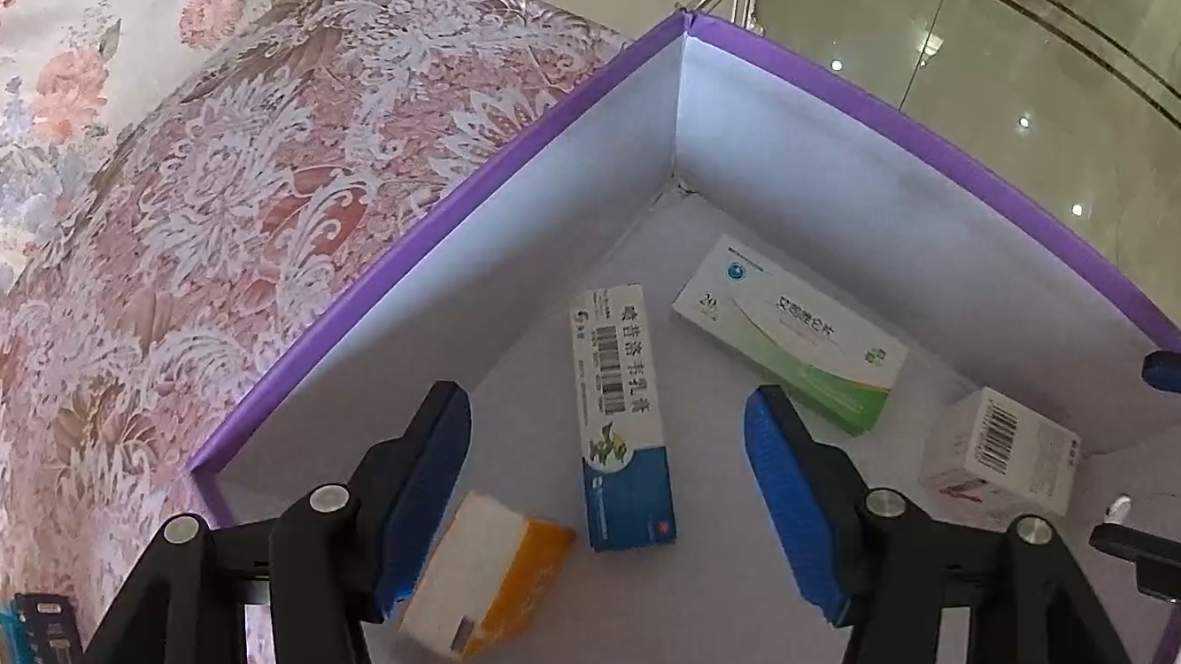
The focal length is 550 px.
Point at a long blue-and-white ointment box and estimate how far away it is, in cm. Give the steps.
Location: (621, 420)
Edges: (580, 423), (660, 412)
Apparent size = sqrt((660 - 580)^2 + (423 - 412)^2) = 81 px
True size: about 3.1 cm
Distance from the camera = focal length * true size / apparent size = 550 * 3.1 / 81 = 21.0 cm
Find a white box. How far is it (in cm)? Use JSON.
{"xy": [999, 460], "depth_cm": 16.8}
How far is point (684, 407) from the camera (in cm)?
22.9
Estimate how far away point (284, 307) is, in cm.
26.9
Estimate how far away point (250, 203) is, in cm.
31.0
